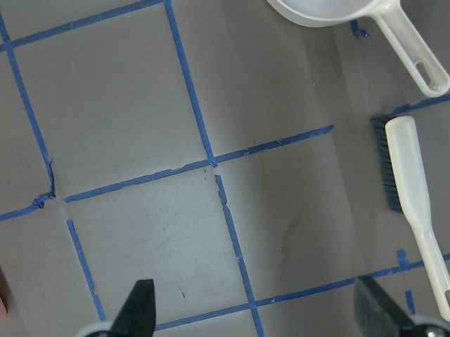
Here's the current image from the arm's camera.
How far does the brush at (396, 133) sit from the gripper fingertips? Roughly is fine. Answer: roughly 0.35 m
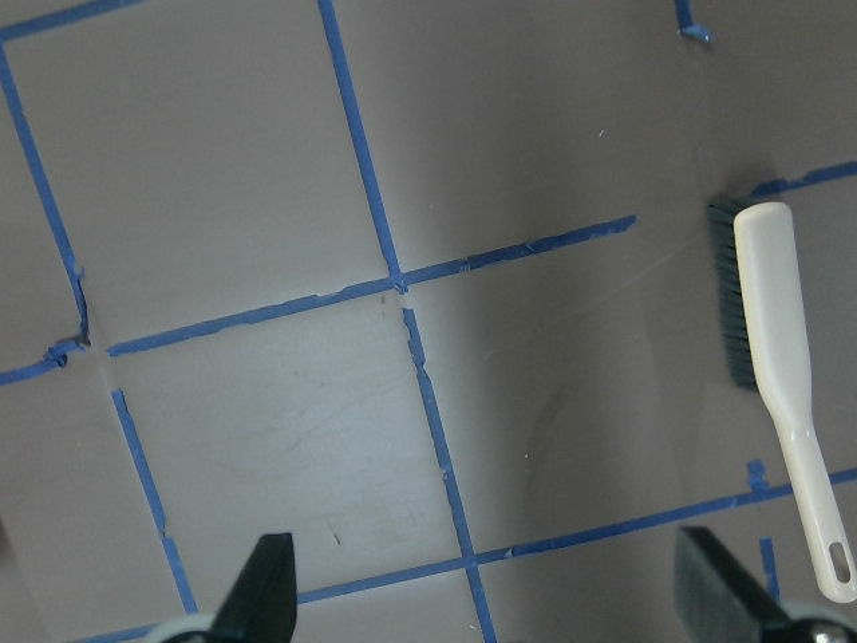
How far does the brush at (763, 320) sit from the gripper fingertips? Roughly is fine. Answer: roughly 0.34 m
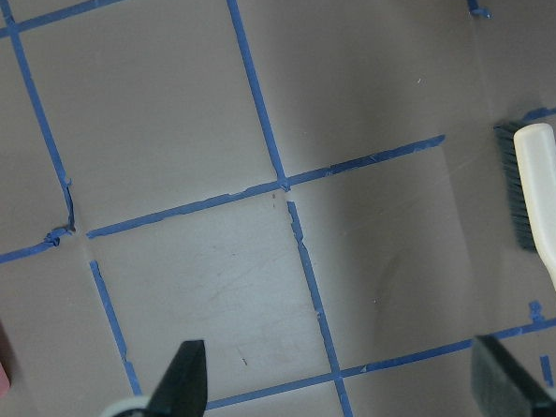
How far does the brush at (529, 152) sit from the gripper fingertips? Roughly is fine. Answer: roughly 0.35 m
